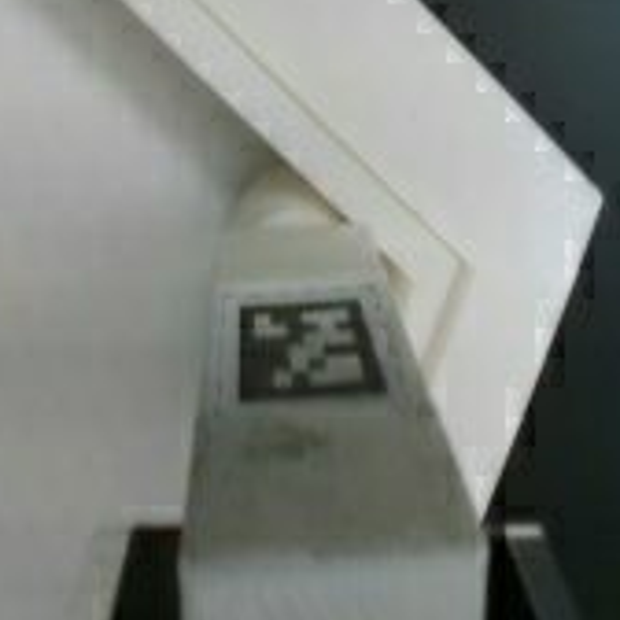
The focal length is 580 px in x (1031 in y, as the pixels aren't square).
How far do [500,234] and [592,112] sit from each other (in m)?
0.04

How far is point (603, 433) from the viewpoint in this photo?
0.556 feet

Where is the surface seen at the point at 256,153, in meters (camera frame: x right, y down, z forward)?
(-0.013, -0.022, 0.144)

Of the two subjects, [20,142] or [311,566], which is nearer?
[311,566]

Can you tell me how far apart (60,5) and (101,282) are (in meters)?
0.04

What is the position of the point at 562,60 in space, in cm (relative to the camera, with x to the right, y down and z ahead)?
(6.3, -3.5, 14.9)

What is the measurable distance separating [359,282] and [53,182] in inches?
3.31

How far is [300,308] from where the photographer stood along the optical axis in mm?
94

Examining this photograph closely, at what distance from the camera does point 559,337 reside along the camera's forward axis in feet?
0.54

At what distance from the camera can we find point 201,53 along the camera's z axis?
113 mm

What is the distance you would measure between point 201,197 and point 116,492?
0.05 meters

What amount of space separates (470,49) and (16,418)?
129 millimetres

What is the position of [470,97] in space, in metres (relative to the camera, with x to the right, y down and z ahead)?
(0.033, -0.024, 0.120)

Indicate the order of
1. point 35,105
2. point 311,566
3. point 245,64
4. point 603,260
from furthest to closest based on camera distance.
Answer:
point 603,260
point 35,105
point 245,64
point 311,566

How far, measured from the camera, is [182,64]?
0.14 m

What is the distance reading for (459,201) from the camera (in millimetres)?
124

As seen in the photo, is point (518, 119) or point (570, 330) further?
point (570, 330)

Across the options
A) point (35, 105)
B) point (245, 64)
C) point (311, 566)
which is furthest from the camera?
point (35, 105)

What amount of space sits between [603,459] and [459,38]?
80 mm

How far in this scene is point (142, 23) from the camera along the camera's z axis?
5.34 inches

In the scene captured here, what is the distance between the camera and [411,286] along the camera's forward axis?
0.13 metres

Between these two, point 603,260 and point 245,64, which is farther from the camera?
point 603,260

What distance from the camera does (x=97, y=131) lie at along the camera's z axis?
0.457 ft
